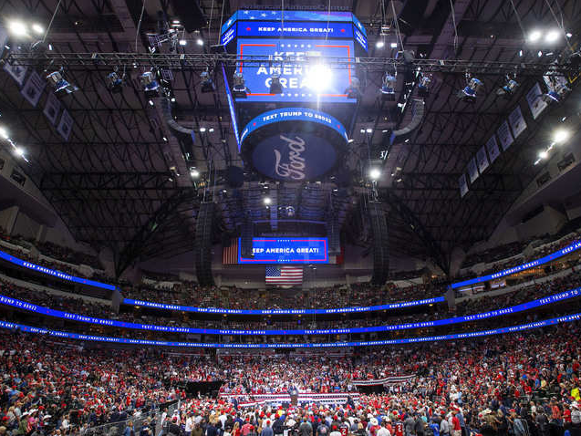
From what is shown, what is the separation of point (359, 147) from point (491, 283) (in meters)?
23.4

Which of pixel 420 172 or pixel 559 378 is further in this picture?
pixel 420 172

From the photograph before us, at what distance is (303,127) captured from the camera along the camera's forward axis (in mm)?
12305

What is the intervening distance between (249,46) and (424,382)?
26841 millimetres

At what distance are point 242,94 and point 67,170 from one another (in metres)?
22.5

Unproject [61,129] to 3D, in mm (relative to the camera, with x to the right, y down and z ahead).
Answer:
(-13147, -5112, 20286)

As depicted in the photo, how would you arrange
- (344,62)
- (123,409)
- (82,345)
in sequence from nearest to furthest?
(344,62) → (123,409) → (82,345)

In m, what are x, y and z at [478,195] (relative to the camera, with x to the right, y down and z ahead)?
(16.83, -2.01, 31.40)

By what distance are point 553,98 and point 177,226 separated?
3372 cm

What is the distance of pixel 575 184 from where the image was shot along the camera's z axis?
2683 cm

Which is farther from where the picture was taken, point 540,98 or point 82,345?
point 82,345

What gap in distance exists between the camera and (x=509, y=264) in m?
31.3

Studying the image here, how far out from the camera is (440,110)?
21227 millimetres

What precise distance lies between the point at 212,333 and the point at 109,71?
28.4 m

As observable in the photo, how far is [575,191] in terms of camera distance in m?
27.6

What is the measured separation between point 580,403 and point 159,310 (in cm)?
4029

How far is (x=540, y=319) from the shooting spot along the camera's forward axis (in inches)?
1007

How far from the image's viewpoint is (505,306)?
28.5 metres

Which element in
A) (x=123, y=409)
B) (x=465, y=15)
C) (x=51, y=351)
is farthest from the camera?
(x=51, y=351)

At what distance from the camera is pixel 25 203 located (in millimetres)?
28277

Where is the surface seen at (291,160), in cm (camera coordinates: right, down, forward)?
(4, -230, 1418)

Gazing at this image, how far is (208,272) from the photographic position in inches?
666
